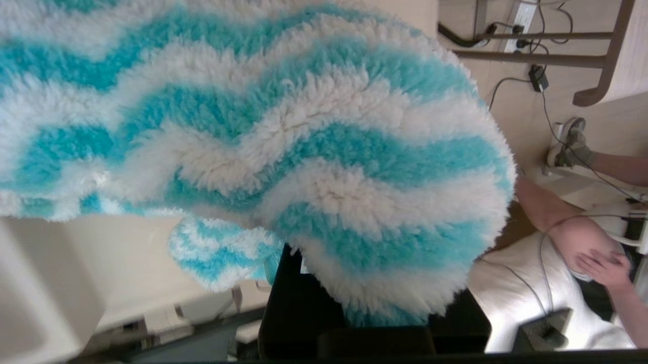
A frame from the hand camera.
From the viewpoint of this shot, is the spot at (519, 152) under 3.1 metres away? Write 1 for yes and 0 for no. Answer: 1
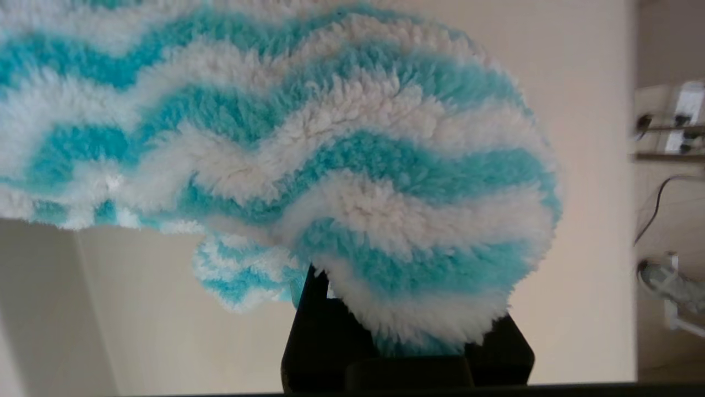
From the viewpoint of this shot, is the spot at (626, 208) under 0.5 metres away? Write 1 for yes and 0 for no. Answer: 1
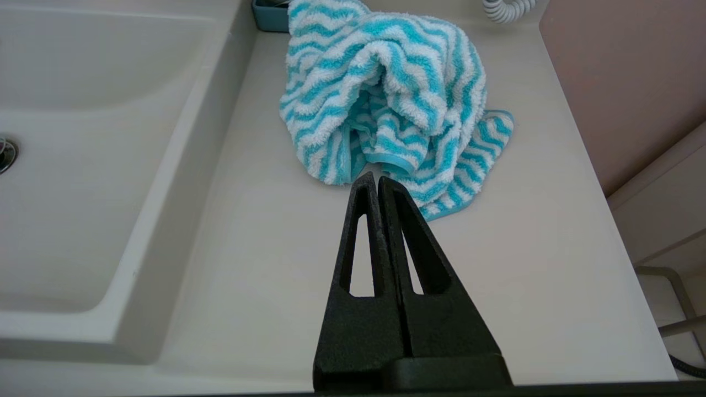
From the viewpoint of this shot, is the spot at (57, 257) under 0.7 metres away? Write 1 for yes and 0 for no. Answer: 1
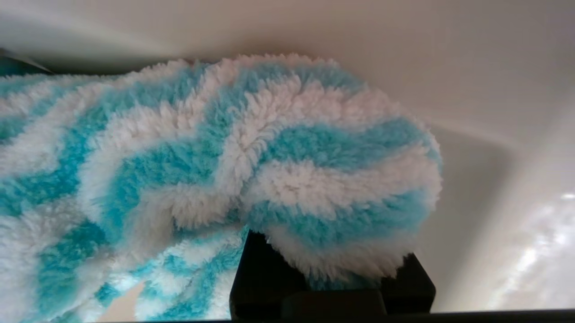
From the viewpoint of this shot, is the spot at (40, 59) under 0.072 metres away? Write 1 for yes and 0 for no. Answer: 0
